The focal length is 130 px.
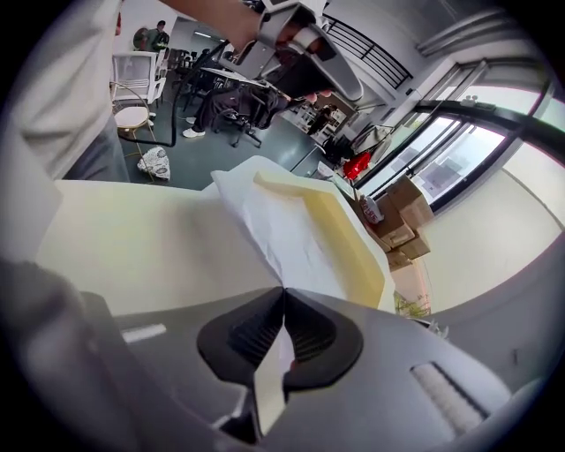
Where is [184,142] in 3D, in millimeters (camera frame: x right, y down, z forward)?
(-1090, -865, 1126)

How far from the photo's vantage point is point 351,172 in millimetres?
2229

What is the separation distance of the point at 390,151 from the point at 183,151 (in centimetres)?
333.1

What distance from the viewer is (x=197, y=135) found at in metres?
1.25

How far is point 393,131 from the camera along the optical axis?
218.7cm

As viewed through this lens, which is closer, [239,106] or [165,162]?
[165,162]

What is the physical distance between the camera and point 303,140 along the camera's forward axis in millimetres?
3103

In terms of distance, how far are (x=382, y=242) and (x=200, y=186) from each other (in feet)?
4.75

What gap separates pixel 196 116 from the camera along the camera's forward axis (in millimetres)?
1172

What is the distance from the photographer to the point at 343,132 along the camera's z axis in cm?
346.4

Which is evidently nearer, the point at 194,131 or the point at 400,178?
the point at 400,178

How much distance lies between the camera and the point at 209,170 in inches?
45.19

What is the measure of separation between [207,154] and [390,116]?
3759mm

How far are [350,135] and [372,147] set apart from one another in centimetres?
178.7

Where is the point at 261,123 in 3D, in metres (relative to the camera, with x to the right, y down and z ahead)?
(-0.274, -1.193, 1.386)

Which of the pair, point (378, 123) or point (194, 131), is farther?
point (378, 123)

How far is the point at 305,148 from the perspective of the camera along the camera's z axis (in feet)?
9.18

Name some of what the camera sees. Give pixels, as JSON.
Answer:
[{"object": "paper", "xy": [287, 229]}]
